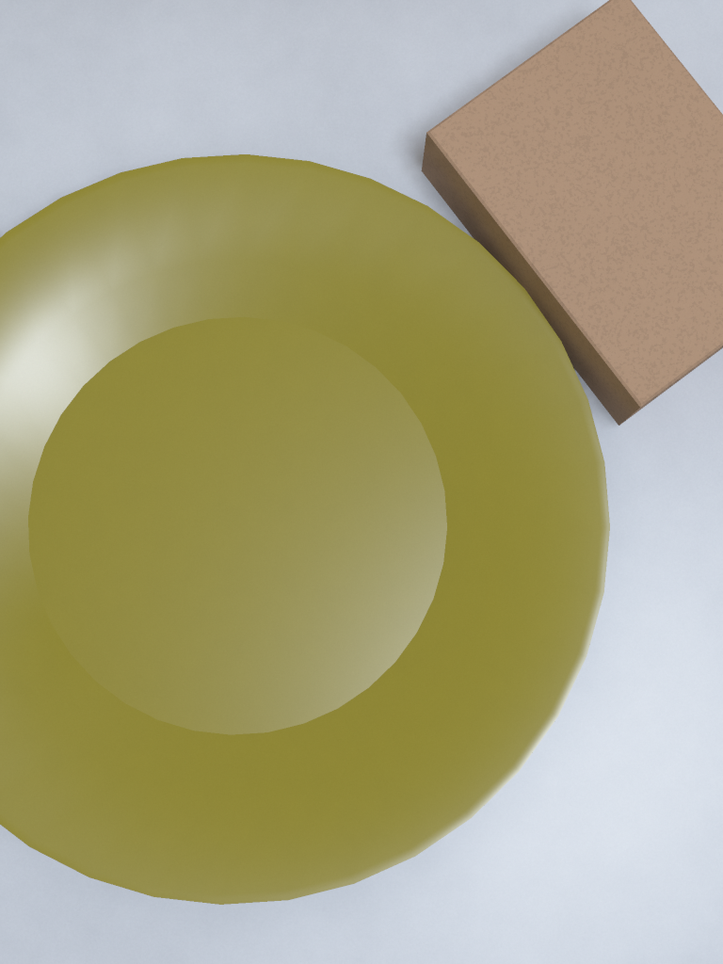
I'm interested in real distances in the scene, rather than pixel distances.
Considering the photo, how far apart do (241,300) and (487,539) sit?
113 mm

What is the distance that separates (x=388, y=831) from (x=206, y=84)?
256mm

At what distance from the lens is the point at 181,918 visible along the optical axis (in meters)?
0.468

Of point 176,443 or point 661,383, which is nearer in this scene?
point 661,383

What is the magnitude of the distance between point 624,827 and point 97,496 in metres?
0.202

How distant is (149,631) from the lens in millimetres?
474

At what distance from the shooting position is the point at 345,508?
479 millimetres

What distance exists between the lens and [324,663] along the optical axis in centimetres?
47.3

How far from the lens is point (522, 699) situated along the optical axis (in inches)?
18.09

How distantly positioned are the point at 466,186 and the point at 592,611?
0.139m

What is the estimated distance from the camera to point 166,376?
484 mm

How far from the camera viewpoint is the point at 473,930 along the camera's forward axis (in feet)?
1.533

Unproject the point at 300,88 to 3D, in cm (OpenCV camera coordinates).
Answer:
(-2.1, -13.4, 49.9)

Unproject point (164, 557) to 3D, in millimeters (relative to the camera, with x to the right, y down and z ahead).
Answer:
(-64, 25, 477)

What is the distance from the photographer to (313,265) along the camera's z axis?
0.481m

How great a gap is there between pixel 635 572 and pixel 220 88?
0.708 ft

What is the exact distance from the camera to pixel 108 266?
1.573ft

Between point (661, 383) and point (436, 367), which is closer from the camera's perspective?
point (661, 383)

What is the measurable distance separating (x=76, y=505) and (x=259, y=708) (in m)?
0.089

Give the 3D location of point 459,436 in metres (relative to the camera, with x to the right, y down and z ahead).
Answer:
(0.032, -0.015, 0.478)
